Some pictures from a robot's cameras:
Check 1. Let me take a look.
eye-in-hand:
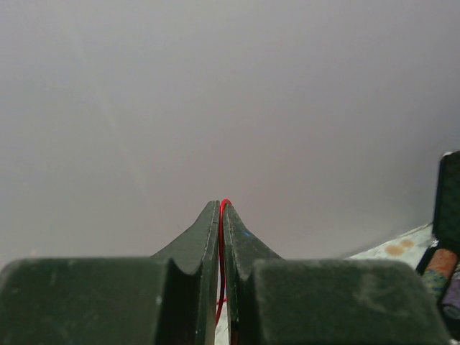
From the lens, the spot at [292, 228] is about 64.3 cm away.
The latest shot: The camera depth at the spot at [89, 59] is 43.6 cm.
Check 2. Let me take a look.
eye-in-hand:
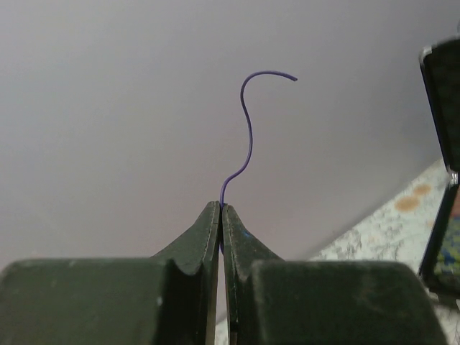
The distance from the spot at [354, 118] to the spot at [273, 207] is 20.8 cm.
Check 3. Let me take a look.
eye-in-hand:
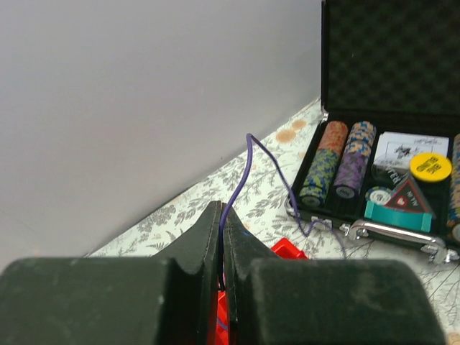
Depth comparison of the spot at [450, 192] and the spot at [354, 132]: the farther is the spot at [354, 132].
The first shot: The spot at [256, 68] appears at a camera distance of 49.2 cm.
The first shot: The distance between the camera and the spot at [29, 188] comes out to 49.3 cm.
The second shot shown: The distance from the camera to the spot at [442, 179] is 50.4 cm.
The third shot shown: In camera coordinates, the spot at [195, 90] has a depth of 45.9 cm.
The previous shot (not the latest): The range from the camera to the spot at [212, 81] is 41.4 cm.
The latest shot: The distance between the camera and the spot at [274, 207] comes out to 47.4 cm.
